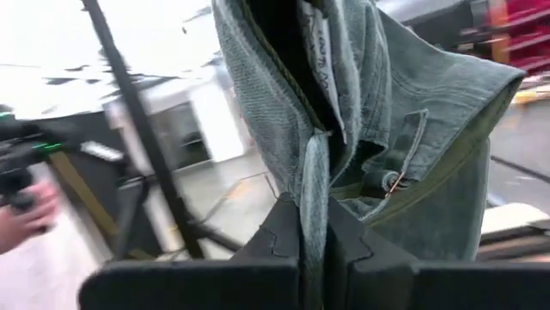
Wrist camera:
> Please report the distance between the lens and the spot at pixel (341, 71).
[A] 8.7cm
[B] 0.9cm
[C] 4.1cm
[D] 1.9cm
[A] 8.7cm
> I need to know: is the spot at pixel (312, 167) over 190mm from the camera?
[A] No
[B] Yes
[A] No
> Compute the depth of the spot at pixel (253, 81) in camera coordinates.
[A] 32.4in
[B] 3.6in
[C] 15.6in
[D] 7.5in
[B] 3.6in
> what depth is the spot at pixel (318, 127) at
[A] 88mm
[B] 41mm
[A] 88mm
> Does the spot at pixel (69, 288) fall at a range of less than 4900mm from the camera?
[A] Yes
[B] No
[A] Yes
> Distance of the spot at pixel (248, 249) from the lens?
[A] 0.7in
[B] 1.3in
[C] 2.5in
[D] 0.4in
[C] 2.5in
